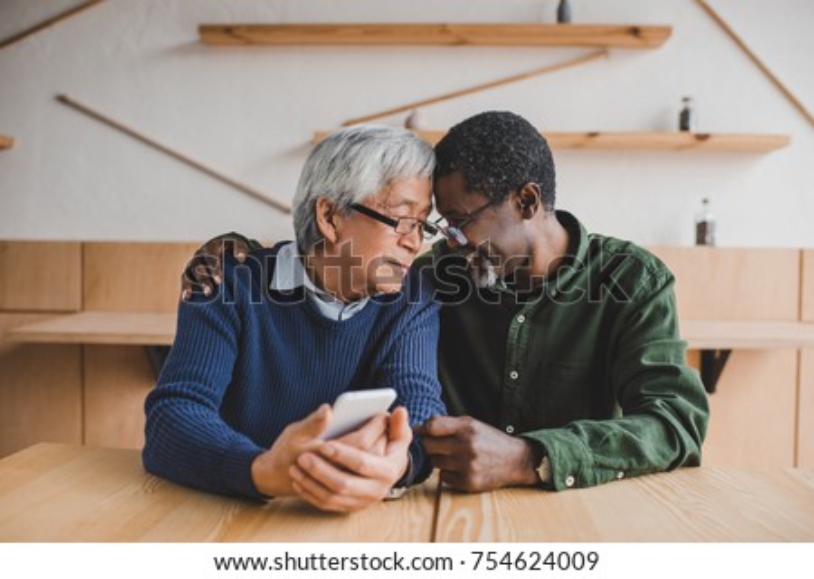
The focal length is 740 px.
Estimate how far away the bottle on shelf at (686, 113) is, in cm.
319.7
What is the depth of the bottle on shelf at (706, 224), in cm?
323.4
